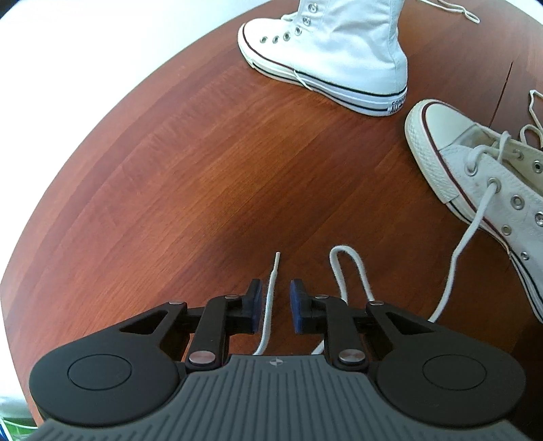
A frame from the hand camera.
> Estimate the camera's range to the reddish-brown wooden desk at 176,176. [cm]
23.8 cm
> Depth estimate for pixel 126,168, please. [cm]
26.3 cm
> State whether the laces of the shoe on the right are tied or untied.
Untied, with a lace trailing loose
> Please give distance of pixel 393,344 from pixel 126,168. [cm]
31.3 cm
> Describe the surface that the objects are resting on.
The objects are resting on a reddish-brown wooden tabletop with a curved edge.
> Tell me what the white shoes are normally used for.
They are worn on the feet to protect them while walking.
